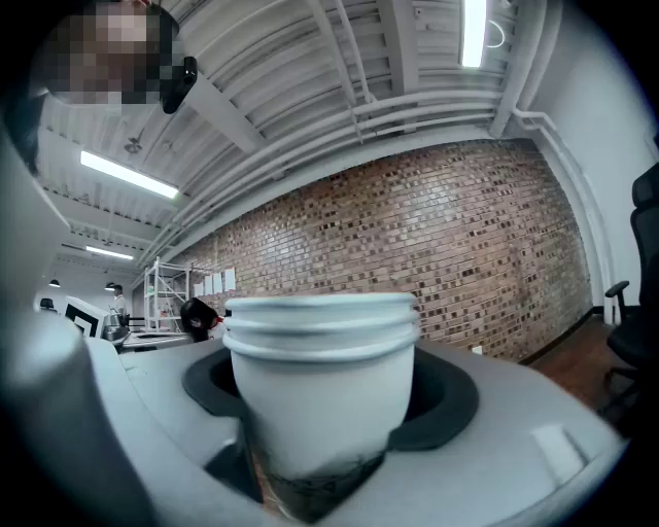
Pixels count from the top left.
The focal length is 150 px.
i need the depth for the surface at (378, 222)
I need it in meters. 1.275 m.
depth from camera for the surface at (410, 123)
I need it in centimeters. 112.1 cm.
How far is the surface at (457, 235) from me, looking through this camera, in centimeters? 103.1 cm.
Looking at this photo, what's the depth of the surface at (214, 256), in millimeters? 1970 mm.
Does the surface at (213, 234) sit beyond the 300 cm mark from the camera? No.
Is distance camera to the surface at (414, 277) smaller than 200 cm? Yes.
